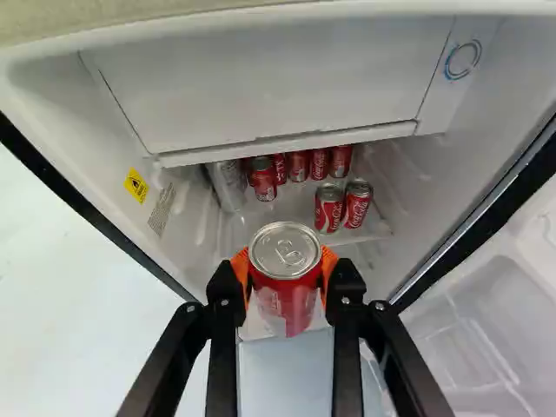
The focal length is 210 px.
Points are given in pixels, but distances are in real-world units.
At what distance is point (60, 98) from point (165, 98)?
3.03 inches

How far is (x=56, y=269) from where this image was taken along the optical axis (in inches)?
35.34

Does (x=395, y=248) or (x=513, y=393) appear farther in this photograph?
(x=395, y=248)

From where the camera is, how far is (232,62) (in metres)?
0.18

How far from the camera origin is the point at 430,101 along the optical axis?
244 mm

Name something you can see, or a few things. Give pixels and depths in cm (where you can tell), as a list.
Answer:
- open fridge [261, 87]: 20.3 cm
- red drink can [287, 300]
- silver can [228, 184]: 46.9 cm

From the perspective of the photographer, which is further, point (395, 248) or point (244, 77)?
point (395, 248)

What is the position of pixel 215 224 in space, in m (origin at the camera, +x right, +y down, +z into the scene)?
(-0.163, 0.016, 0.471)

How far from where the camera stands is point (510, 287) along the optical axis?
0.646 feet

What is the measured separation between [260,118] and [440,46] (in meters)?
0.19

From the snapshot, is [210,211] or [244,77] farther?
[210,211]

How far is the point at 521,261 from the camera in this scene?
0.18 m

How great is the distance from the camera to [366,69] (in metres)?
0.20

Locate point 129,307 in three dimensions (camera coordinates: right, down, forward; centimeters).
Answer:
(-59.7, 34.0, 77.6)

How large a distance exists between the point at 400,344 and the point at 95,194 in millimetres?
244

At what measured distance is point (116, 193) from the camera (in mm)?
195

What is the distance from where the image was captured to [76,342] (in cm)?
69.7

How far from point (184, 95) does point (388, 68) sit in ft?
0.67
